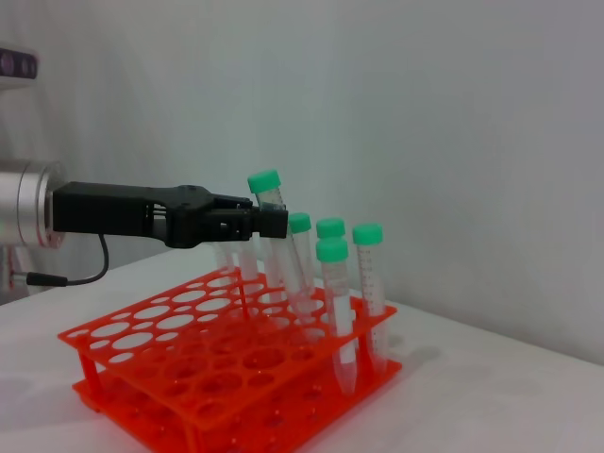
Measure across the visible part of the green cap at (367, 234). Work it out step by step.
True span ≈ 2.0 cm
Edge pixels: (353, 234), (382, 234)
Apparent span = 382 - 353 = 29 px
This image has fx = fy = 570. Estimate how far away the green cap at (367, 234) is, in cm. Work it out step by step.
Distance from the camera = focal length × true span / apparent span = 570 × 2.0 / 29 = 39.3 cm
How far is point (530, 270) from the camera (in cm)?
45.9
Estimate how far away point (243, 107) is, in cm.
66.5
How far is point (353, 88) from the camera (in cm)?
53.8
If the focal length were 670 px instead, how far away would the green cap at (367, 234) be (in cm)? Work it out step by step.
Distance from the camera = focal length × true span / apparent span = 670 × 2.0 / 29 = 46.2 cm
